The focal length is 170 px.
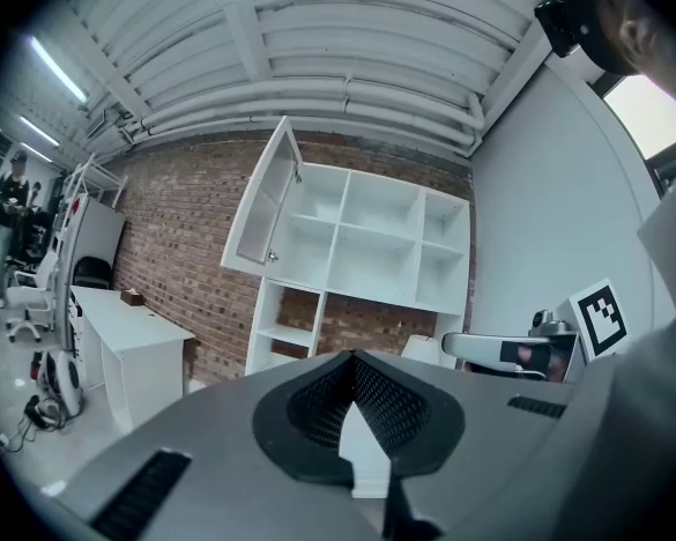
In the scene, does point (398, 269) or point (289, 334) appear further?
point (398, 269)

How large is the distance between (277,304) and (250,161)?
1199 mm

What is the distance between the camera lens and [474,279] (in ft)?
3.533

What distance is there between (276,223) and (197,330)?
101.3 cm

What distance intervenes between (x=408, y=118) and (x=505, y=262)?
118.0 centimetres

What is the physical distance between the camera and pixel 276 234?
79.5cm

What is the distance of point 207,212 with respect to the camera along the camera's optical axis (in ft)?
3.834

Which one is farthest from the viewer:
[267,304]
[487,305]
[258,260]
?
[487,305]

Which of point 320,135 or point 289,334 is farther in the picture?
point 320,135

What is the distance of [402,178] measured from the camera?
118.7 centimetres

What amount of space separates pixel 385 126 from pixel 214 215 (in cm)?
148.5

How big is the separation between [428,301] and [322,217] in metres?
0.827

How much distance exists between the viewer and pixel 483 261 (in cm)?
101.7

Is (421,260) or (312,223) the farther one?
(421,260)

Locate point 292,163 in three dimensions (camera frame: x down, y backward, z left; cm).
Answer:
(-52.0, -76.1, 22.4)

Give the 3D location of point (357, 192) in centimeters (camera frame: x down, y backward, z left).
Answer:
(-48.1, -101.2, -11.8)

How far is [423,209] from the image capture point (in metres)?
0.825

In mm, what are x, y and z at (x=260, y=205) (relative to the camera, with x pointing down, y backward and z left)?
(-247, -613, 295)

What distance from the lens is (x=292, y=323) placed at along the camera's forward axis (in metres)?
1.039

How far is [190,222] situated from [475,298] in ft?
7.457

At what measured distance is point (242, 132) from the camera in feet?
4.256

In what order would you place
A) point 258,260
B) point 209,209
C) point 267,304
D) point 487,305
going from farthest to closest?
point 209,209
point 487,305
point 267,304
point 258,260

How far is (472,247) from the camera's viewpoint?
1.111 metres
